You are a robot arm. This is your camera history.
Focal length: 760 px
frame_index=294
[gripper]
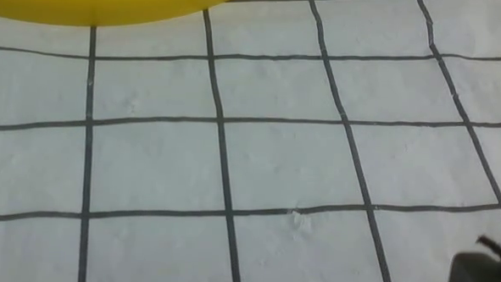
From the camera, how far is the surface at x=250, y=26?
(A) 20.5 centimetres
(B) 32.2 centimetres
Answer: B
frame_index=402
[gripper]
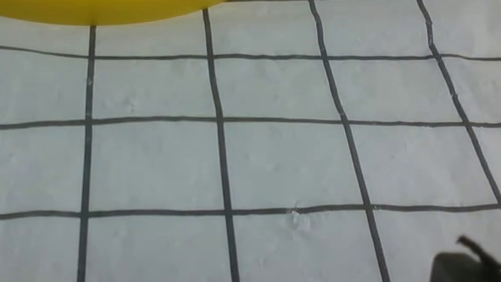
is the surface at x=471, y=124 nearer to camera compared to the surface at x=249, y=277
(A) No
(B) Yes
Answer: A
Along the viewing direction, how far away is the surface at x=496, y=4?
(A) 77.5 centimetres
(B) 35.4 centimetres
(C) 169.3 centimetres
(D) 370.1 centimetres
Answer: B
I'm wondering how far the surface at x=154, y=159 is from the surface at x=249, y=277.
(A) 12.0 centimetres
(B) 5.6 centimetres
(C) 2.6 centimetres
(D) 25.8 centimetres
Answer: B
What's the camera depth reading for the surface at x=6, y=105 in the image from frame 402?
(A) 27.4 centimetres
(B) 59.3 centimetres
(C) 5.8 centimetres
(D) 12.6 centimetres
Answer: A
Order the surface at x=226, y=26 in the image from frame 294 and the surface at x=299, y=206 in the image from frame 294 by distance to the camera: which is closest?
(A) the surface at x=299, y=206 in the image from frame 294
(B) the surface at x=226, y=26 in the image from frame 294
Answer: A
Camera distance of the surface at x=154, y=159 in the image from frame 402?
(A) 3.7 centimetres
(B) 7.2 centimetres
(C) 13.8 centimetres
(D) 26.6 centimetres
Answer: D
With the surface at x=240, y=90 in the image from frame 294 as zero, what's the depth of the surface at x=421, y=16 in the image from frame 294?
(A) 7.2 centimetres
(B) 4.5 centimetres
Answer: B
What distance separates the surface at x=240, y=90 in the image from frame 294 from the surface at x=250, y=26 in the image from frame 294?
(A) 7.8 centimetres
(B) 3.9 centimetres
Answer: B
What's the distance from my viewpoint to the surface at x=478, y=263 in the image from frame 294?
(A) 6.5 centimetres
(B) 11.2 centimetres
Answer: B
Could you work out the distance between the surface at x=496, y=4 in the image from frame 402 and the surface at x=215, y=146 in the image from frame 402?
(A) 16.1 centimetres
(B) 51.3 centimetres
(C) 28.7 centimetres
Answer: A
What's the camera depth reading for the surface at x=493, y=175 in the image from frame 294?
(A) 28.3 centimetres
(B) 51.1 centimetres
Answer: A
